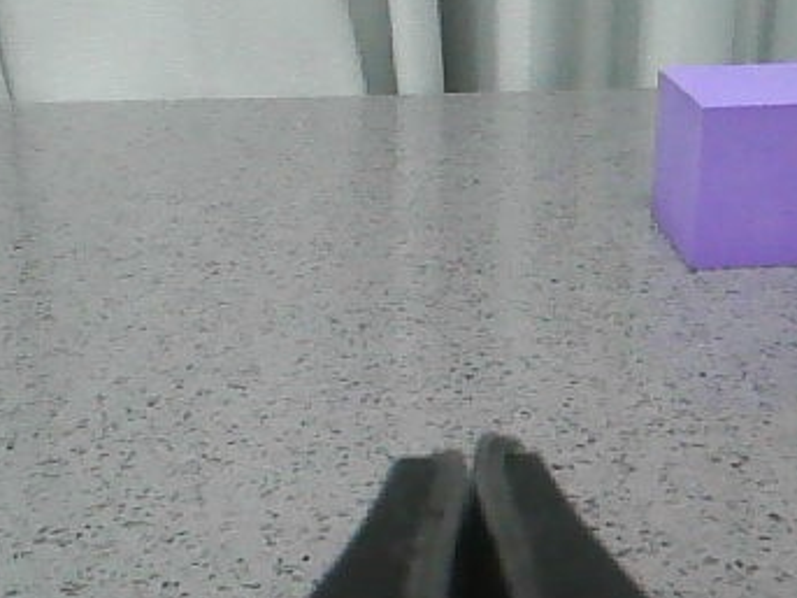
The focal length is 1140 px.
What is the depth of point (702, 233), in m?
0.40
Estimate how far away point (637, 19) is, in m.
0.66
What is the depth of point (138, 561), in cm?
25.3
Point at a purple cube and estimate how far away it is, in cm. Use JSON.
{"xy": [765, 143], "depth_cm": 38.6}
